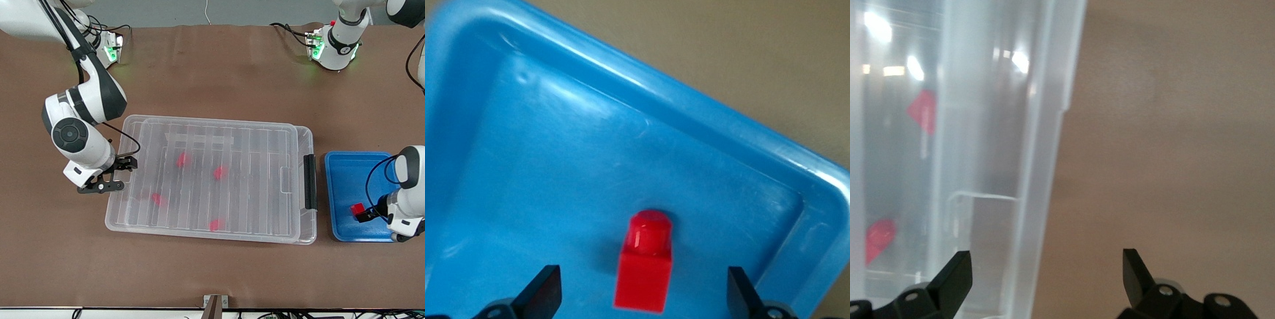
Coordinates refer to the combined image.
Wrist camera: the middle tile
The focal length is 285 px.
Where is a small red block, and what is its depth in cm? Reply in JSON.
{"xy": [645, 265], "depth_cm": 16.7}
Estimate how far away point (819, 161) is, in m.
0.151
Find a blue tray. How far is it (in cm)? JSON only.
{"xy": [535, 144], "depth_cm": 18.1}
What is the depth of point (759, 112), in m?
0.176
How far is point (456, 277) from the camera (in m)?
0.202
